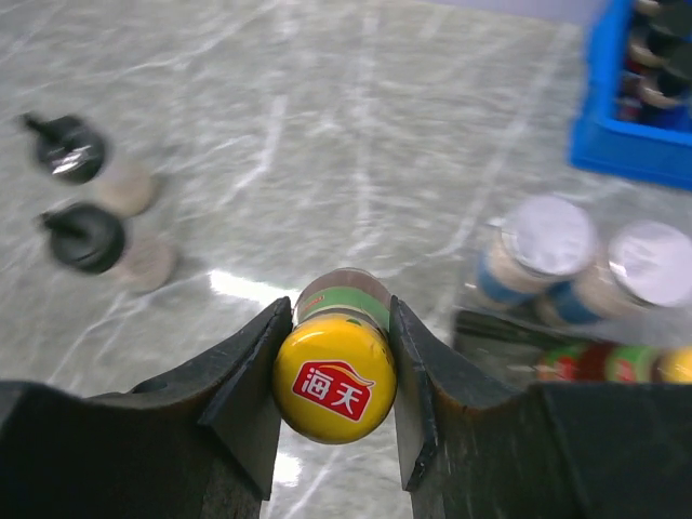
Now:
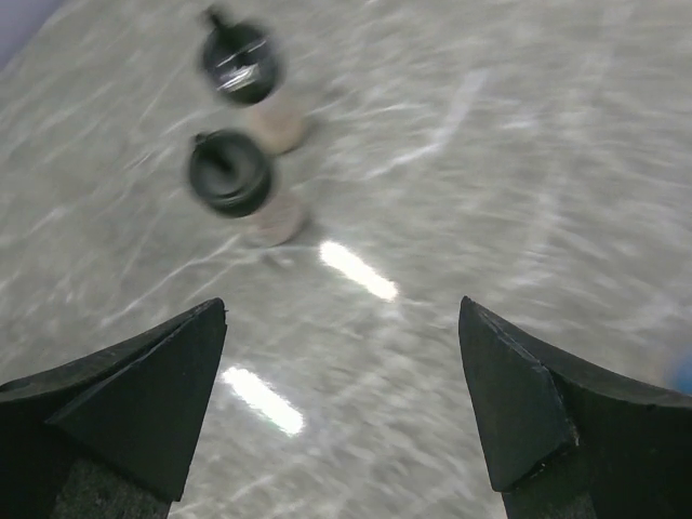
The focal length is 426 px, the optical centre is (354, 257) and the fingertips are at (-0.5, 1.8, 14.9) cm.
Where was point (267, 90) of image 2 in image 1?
[99, 164]
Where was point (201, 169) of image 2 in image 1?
[61, 243]
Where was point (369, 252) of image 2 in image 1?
[237, 266]
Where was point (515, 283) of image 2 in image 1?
[357, 249]
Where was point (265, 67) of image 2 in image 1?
[93, 147]
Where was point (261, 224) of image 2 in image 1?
[130, 272]
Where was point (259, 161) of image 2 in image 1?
[108, 221]
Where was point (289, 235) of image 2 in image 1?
[167, 275]
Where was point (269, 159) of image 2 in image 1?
[124, 218]
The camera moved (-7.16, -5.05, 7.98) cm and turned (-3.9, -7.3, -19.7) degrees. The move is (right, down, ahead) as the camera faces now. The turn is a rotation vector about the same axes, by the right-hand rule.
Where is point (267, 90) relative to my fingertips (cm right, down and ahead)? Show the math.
In image 1: (99, 164)
Lens distortion: small
Corrected for the turn = (99, 164) rotated by (3.9, 7.3, 19.7) degrees = (210, 71)
Shift in x = 210 - 267 = -57 px
Pixels from centre = 210 - 354 = -144 px
Depth = (focal length · move right - pixels from centre · move ahead) / shift = (426 · (-7.16) - (-144) · 7.98) / (-57) = (-3050.16 - (-1149.12)) / (-57) = -1901.04 / (-57) = 33.4 cm
Right of the camera = (x - centre x) · depth / focal length = (267 - 354) · 33.4 / 426 = -6.8 cm
Down from the camera = (y - centre y) · depth / focal length = (90 - 257) · 33.4 / 426 = -13.1 cm
Offset = (right, down, depth) - fingertips = (-6.8, -13.1, 33.4) - (-0.5, 1.8, 14.9) = (-6.3, -14.9, 18.5) cm
Between the fingers? no
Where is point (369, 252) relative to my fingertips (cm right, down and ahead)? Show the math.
In image 1: (237, 266)
Lens distortion: small
Corrected for the turn = (237, 266) rotated by (3.9, 7.3, 19.7) degrees = (301, 208)
Shift in x = 301 - 369 = -68 px
Pixels from centre = 301 - 354 = -53 px
Depth = (focal length · move right - pixels from centre · move ahead) / shift = (426 · (-7.16) - (-53) · 7.98) / (-68) = (-3050.16 - (-422.94)) / (-68) = -2627.22 / (-68) = 38.6 cm
Right of the camera = (x - centre x) · depth / focal length = (369 - 354) · 38.6 / 426 = 1.4 cm
Down from the camera = (y - centre y) · depth / focal length = (252 - 257) · 38.6 / 426 = -0.5 cm
Offset = (right, down, depth) - fingertips = (1.4, -0.5, 38.6) - (-0.5, 1.8, 14.9) = (1.9, -2.3, 23.7) cm
Between the fingers? no
